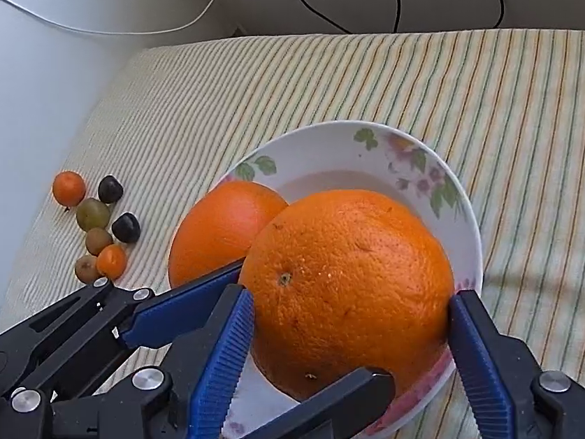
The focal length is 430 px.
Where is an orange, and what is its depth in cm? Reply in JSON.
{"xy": [349, 280], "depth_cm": 10.7}
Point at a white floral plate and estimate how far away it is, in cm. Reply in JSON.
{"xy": [333, 154], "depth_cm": 24.6}
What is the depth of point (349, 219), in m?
0.12
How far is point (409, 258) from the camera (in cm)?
11.2
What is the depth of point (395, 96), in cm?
27.9
